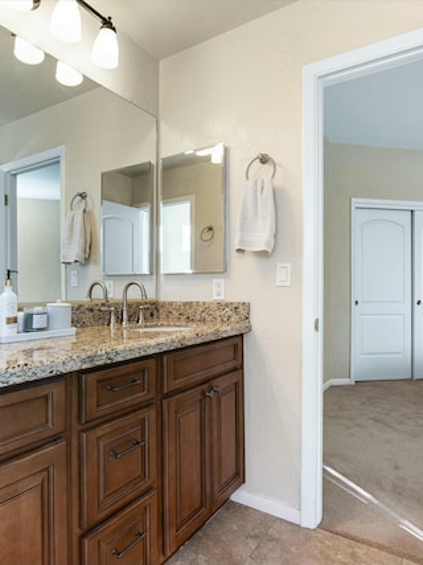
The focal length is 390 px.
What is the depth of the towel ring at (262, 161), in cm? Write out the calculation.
Endpoints: (245, 168), (276, 168)
True size ≈ 14.9 cm
Apparent size = 276 − 245 = 31 px
Distance = focal length × true size / apparent size = 390 × 14.9 / 31 = 187.5 cm
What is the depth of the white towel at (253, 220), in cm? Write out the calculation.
Endpoints: (259, 177), (254, 252)
True size ≈ 36.3 cm
Apparent size = √((259 − 254)² + (252 − 177)²) = 75 px
Distance = focal length × true size / apparent size = 390 × 36.3 / 75 = 188.8 cm
